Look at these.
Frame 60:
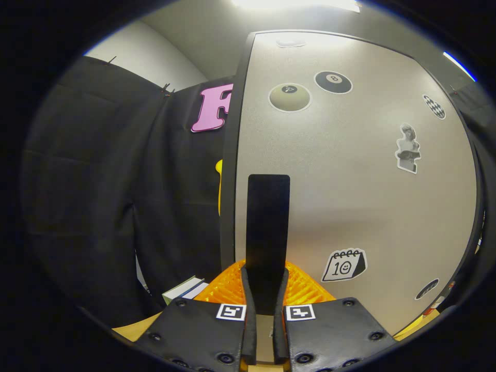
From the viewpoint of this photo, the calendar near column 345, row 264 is 12 centimetres away.
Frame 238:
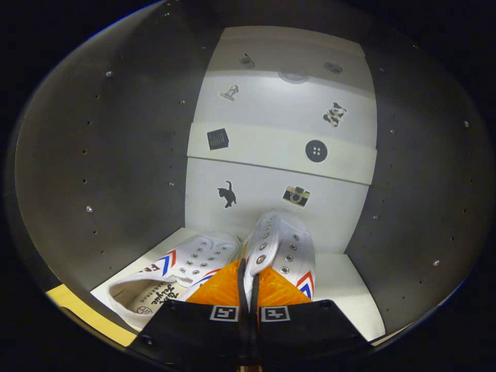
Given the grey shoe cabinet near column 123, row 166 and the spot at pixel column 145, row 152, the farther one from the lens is the spot at pixel column 145, row 152.
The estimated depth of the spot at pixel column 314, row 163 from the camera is 25 centimetres.
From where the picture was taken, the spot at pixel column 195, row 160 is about 29 centimetres away.
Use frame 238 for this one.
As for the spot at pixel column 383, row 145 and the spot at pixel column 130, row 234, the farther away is the spot at pixel column 383, row 145.
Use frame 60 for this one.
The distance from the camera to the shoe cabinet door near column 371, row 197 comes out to 12 centimetres.
